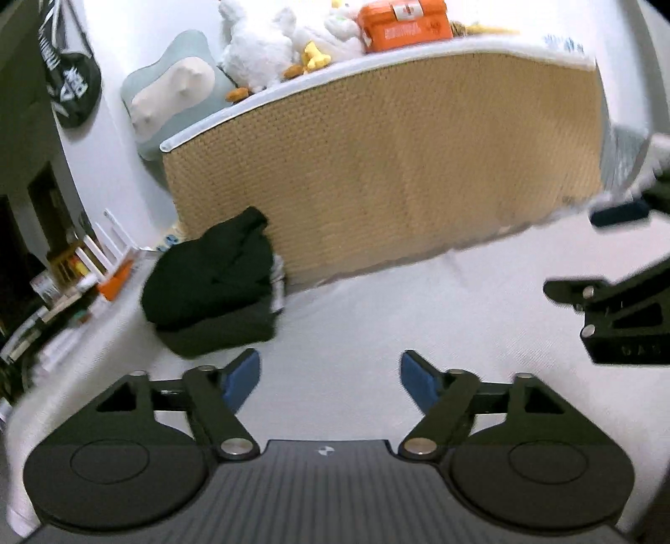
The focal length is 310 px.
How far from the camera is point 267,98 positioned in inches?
21.11

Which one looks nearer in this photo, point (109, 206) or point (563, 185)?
point (563, 185)

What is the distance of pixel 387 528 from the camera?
0.118 feet

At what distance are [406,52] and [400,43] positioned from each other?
35mm

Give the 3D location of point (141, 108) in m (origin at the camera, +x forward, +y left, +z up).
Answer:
(0.552, 0.454, 0.404)

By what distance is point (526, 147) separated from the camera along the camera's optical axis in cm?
51.7

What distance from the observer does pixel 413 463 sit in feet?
0.171

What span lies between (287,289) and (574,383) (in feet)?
1.759

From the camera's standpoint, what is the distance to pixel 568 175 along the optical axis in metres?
0.513

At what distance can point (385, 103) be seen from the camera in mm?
524

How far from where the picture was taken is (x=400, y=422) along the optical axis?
304mm

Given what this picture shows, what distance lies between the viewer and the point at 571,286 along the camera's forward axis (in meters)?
0.126

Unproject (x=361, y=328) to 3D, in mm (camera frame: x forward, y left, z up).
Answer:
(463, -43, -75)

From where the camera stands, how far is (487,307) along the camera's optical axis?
0.409 meters

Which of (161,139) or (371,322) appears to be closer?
(371,322)

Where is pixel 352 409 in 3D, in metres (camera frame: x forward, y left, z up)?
(0.339, -0.023, -0.152)

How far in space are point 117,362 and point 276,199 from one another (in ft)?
1.411

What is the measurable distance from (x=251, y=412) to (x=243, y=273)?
218mm

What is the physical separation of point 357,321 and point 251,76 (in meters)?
0.562

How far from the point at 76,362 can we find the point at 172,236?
0.425 m

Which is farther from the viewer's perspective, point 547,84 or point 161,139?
point 161,139
